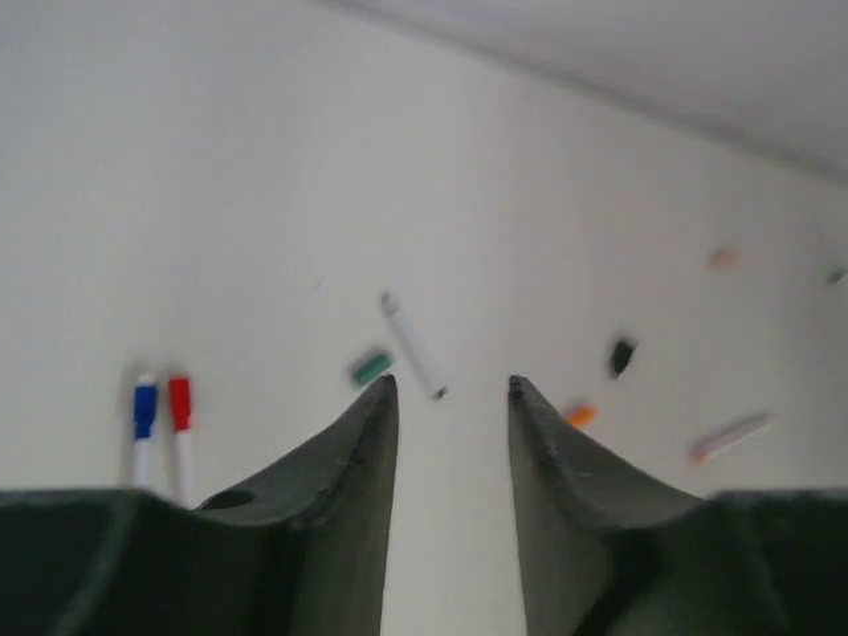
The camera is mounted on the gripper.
> Please find the distance between the red cap located at (180, 383) and the gripper's fingertips.
267 millimeters.
